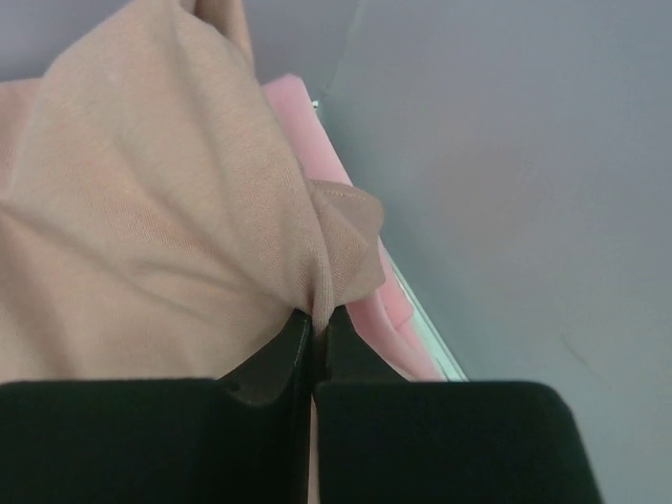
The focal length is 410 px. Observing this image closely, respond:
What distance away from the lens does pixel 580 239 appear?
8.35 inches

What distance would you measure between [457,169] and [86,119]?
20.1 centimetres

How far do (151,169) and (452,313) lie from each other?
0.816ft

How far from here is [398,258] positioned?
0.359 meters

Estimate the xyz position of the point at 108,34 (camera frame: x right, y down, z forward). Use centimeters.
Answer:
(-8.6, -8.2, 15.1)

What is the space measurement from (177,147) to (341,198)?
0.065 metres

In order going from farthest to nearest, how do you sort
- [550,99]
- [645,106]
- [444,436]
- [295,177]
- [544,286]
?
[544,286], [550,99], [645,106], [295,177], [444,436]

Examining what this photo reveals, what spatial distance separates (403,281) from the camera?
14.43 inches

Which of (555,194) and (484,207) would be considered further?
(484,207)

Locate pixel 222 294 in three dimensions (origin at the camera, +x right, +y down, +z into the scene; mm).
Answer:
(-47, 16, 164)

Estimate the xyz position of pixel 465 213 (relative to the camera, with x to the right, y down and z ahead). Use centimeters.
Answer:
(8.4, -2.7, 27.2)

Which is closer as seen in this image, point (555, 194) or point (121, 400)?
point (121, 400)

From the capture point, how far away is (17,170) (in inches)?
6.30

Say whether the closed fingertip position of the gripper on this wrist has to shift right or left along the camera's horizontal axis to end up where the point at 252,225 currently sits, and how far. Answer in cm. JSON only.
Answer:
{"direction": "left", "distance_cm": 2.4}

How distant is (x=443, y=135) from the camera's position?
25.8 cm

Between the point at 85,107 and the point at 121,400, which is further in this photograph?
the point at 85,107

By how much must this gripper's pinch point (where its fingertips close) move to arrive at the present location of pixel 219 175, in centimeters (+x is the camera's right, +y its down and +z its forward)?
(-3.8, -4.8, 0.2)

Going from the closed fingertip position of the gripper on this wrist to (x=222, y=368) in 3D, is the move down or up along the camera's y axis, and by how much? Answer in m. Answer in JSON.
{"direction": "down", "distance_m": 0.027}

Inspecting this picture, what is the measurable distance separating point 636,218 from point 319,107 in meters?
0.255

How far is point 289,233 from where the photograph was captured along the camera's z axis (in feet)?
0.451

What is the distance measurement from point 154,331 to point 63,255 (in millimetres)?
48

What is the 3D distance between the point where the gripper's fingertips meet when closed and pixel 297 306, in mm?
10

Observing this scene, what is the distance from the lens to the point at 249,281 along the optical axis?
0.159 metres

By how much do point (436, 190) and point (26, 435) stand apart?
0.903 feet

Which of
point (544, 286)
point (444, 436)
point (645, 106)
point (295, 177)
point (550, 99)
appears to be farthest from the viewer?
point (544, 286)

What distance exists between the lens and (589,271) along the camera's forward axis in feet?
0.708

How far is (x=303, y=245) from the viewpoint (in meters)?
0.133
